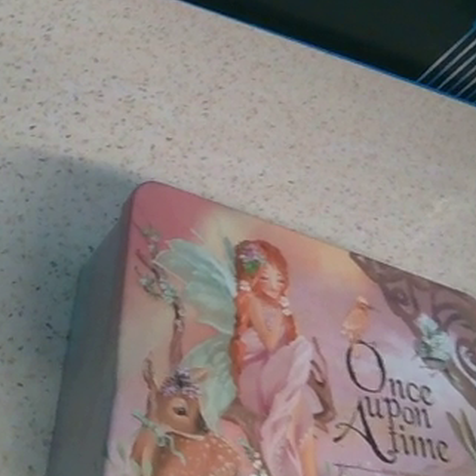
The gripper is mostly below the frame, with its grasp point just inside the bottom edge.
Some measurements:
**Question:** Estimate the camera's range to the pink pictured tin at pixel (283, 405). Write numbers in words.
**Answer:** twenty-six centimetres

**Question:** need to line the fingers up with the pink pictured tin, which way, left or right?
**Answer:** right

